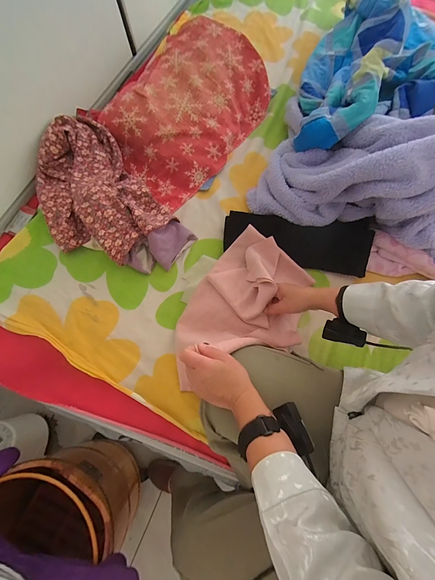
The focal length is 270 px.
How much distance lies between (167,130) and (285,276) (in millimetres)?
483

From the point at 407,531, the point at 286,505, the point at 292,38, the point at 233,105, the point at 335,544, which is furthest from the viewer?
the point at 292,38

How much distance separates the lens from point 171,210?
0.702 metres

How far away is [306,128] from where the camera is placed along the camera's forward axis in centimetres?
59.9

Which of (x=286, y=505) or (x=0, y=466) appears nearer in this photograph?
(x=286, y=505)

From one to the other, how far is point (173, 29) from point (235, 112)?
1.420 feet

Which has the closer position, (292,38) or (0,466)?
(0,466)

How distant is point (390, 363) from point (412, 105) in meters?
0.602

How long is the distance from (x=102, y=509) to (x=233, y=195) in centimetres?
78.2

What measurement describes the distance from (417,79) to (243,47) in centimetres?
46.9

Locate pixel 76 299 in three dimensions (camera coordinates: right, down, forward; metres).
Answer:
(-0.317, 0.022, 0.606)

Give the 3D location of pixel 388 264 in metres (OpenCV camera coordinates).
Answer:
(0.423, -0.062, 0.669)

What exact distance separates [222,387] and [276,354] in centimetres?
13.3

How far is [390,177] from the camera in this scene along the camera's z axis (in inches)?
20.88

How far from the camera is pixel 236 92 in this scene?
30.49 inches

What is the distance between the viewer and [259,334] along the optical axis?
539mm

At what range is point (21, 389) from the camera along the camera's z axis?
1.787 ft

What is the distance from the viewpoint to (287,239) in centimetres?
69.6

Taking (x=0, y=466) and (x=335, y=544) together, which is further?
(x=0, y=466)

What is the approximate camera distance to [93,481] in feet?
1.934

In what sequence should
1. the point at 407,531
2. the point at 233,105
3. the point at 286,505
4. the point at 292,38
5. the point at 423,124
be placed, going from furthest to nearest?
the point at 292,38 → the point at 233,105 → the point at 423,124 → the point at 286,505 → the point at 407,531

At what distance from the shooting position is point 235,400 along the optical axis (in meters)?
0.398

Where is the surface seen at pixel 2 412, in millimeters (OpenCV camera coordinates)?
(-803, 457, 1007)
